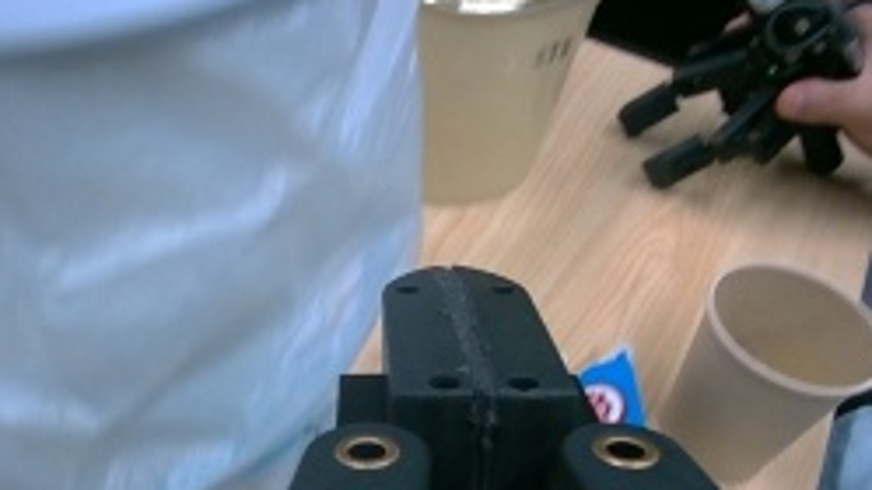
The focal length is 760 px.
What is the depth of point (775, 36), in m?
0.44
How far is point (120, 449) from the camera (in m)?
0.14
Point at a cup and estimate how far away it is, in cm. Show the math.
Pixel: (800, 323)
Endpoints: (705, 311), (814, 420)
Apparent size = √((814 − 705)² + (420 − 311)²) = 154 px
True size ≈ 6.3 cm
Depth = focal length × true size ÷ apparent size = 760 × 6.3 ÷ 154 = 31.1 cm
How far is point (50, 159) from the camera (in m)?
0.10
